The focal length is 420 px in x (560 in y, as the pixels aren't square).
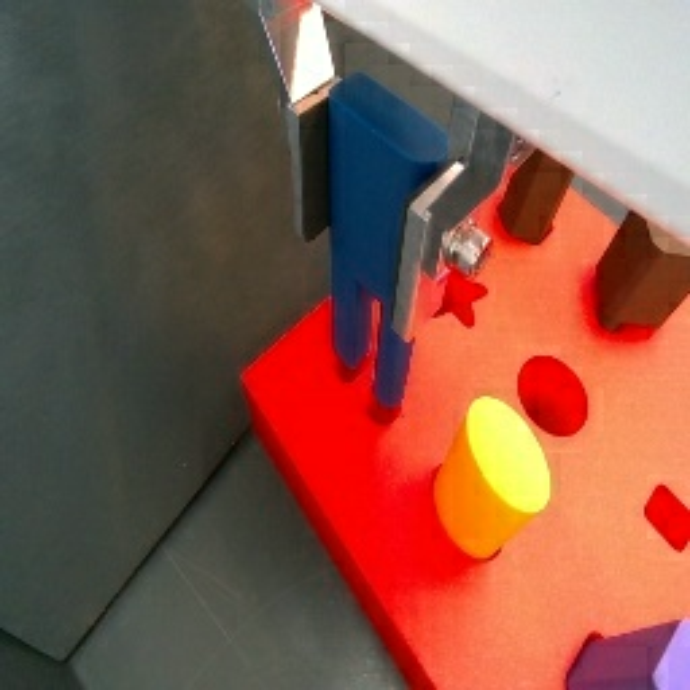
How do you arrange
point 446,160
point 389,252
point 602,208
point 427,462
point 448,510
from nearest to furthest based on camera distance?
1. point 446,160
2. point 389,252
3. point 448,510
4. point 427,462
5. point 602,208

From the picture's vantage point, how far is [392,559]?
17.9 cm

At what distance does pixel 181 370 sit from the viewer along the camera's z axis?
224 millimetres

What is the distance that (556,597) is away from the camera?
0.570 ft

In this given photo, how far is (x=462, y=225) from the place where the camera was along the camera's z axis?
105 millimetres

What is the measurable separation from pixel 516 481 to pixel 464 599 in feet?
0.179

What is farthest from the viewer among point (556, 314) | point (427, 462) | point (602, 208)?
point (602, 208)

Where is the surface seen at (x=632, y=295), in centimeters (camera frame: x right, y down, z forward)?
(14.8, -2.0, 21.0)

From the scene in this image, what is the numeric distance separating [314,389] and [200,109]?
0.127m

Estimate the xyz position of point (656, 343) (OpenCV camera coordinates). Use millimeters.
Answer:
(174, -2, 228)

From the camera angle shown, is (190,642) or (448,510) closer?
(448,510)

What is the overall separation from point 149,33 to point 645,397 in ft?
0.937

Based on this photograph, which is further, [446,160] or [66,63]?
[66,63]

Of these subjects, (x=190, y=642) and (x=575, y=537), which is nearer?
(x=575, y=537)

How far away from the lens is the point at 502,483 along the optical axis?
0.141 m

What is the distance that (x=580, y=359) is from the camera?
0.222 meters

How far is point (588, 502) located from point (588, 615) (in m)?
0.037

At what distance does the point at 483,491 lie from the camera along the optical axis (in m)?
0.145

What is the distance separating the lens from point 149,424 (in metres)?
0.215

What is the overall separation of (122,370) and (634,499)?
246 millimetres

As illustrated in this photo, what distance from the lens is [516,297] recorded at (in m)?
0.239

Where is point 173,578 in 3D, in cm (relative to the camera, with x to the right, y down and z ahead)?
(-8.5, 9.0, 21.9)

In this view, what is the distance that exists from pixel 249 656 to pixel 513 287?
0.671 ft
